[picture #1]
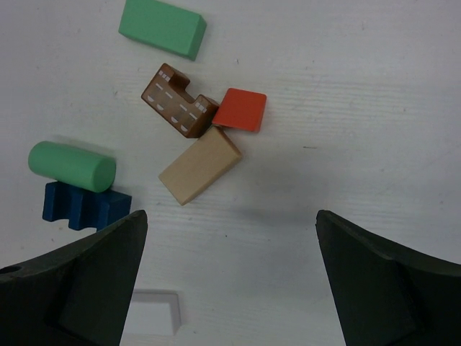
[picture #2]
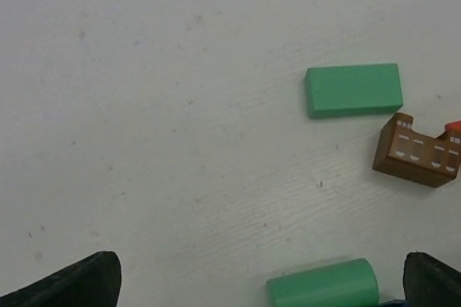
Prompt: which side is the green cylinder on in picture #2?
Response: Right

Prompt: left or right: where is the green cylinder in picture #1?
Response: Left

